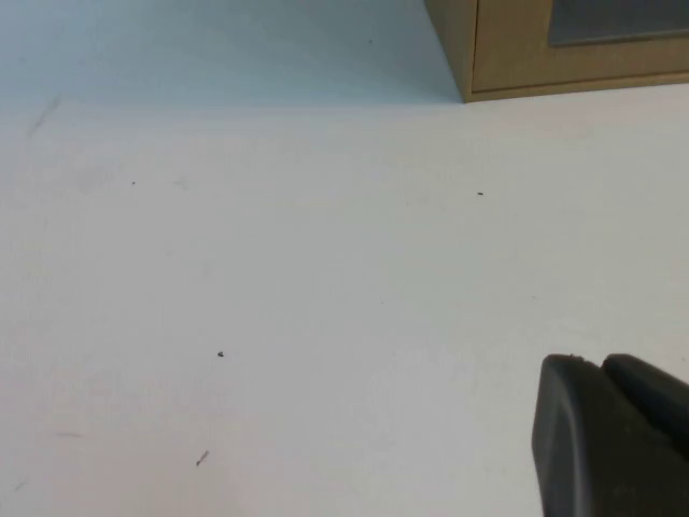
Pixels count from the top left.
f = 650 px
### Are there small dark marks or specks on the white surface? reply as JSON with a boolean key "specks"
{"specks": true}

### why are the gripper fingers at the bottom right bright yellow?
they're not yellow, they're black

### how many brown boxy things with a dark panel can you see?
just one

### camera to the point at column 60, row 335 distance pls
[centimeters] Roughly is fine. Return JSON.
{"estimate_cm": 29}

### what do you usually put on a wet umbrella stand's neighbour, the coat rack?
coats and jackets

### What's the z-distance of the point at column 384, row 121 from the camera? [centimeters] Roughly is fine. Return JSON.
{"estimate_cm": 40}

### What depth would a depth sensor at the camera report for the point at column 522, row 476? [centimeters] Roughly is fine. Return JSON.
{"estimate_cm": 23}

